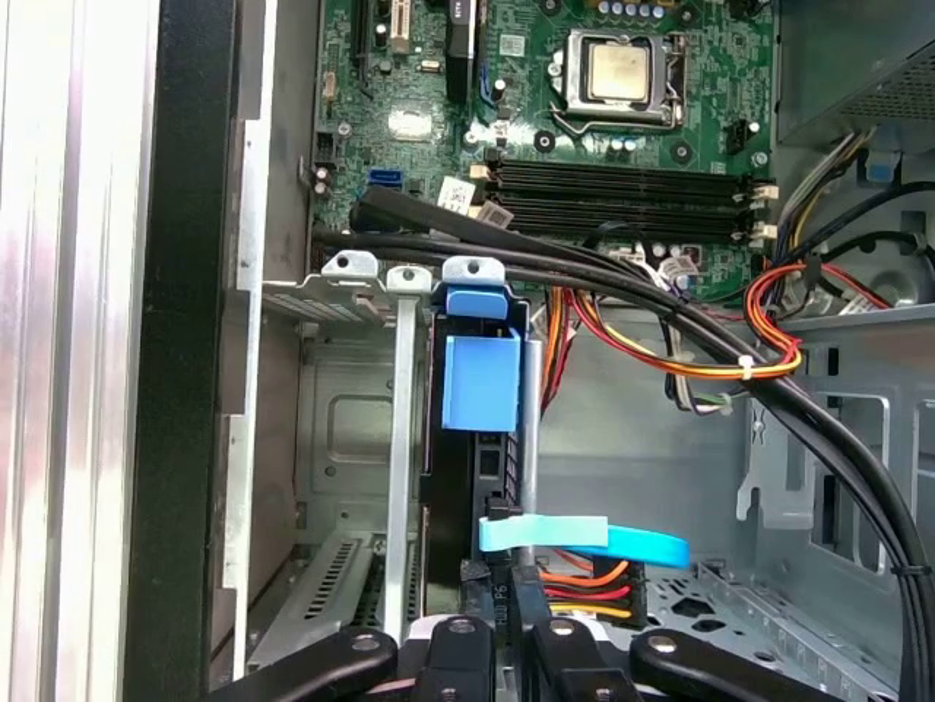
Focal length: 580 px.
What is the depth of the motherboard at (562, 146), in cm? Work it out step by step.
True size ≈ 24.5 cm
Endpoints: (315, 142), (768, 150)
Size in pixels = √((768 - 315)² + (150 - 142)²) = 453 px
Distance from the camera = focal length · true size / size in pixels = 580 · 24.5 / 453 = 31.4 cm
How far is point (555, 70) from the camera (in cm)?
30.7
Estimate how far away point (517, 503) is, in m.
0.169
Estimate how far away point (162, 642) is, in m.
0.139
